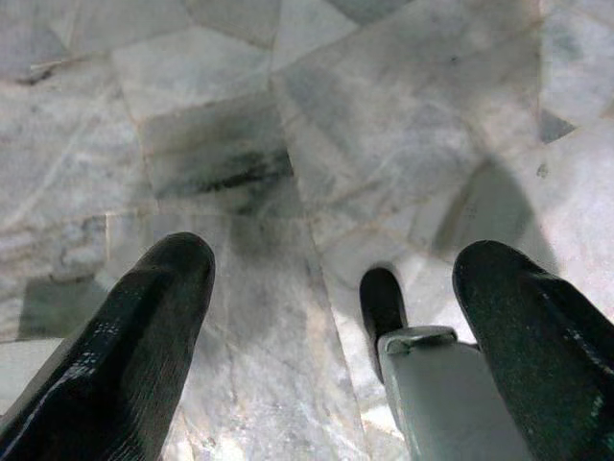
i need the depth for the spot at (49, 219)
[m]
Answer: It's about 0.775 meters away.
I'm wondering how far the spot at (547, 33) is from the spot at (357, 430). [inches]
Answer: approx 29.3 inches
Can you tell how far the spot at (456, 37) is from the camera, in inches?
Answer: The camera is 26.3 inches from the spot at (456, 37).
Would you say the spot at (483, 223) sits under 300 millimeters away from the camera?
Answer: no
